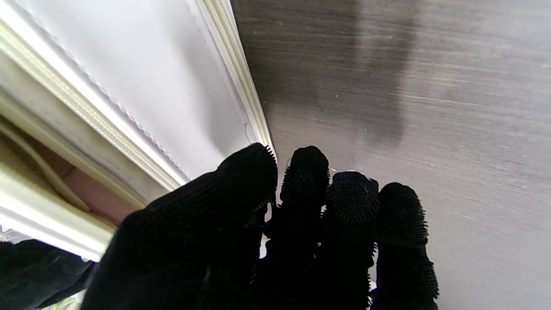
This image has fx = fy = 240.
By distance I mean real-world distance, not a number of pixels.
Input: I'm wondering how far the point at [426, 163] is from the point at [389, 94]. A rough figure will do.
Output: Close to 5 centimetres.
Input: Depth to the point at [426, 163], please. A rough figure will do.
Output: Looks like 14 centimetres.
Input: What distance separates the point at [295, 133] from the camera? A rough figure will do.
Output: 17 centimetres or so.
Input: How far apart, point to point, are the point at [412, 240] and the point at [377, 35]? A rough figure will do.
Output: Best guess: 8 centimetres.
